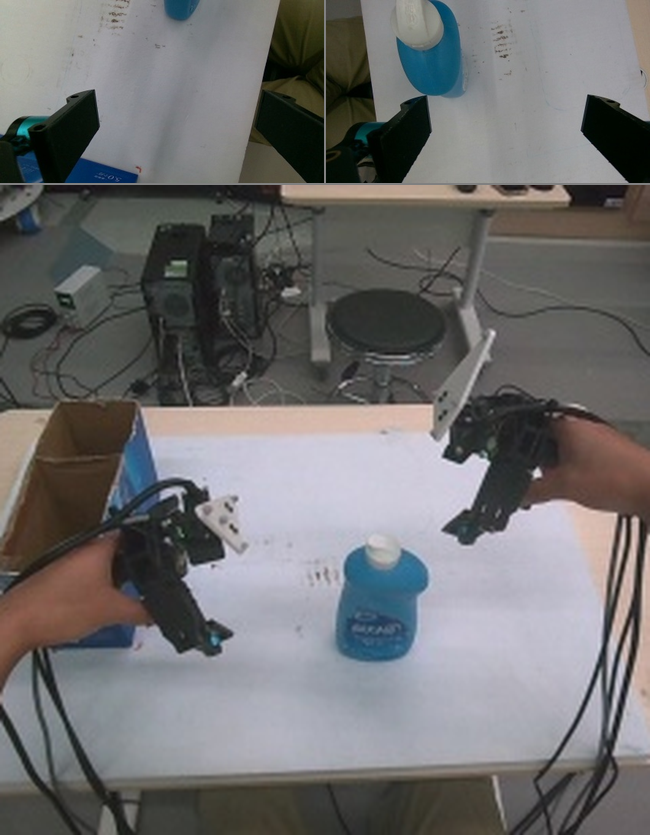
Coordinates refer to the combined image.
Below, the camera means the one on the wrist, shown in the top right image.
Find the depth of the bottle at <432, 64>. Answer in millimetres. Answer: around 132 millimetres
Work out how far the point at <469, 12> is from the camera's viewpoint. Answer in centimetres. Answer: around 30.6 centimetres
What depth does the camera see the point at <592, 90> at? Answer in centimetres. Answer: around 31.5 centimetres
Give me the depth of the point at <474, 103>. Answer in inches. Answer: around 11.7 inches
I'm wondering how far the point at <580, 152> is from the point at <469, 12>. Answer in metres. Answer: around 0.333 metres
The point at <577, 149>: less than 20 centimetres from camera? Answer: no
